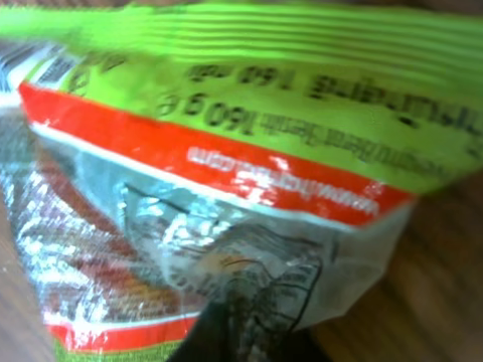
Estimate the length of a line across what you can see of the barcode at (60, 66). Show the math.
True size ≈ 1.1 cm
Edges: (45, 83), (70, 57)
Apparent size = √((70 - 45)² + (83 - 57)²) = 36 px
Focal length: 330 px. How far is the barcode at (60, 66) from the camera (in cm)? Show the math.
Depth = focal length × true size / apparent size = 330 × 1.1 / 36 = 10.1 cm
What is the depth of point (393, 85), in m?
0.07
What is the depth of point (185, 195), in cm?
8.6
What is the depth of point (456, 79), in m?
0.07
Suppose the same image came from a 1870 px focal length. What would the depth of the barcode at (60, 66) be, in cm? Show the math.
Depth = focal length × true size / apparent size = 1870 × 1.1 / 36 = 57.1 cm
